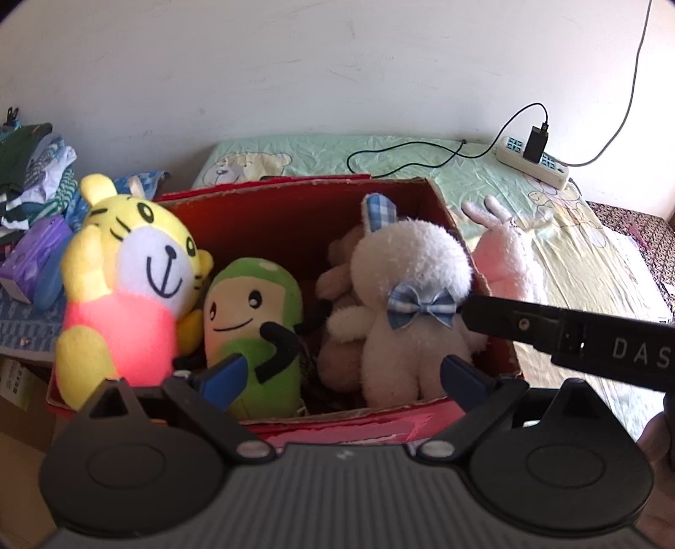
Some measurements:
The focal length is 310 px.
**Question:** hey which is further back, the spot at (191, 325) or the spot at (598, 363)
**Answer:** The spot at (191, 325)

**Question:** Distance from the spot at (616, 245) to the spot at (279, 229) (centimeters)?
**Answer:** Around 60cm

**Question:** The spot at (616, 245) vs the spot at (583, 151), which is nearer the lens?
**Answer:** The spot at (616, 245)

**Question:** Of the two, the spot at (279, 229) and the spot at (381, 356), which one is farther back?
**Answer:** The spot at (279, 229)

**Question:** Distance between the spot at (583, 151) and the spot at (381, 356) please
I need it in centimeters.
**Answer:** Around 86cm

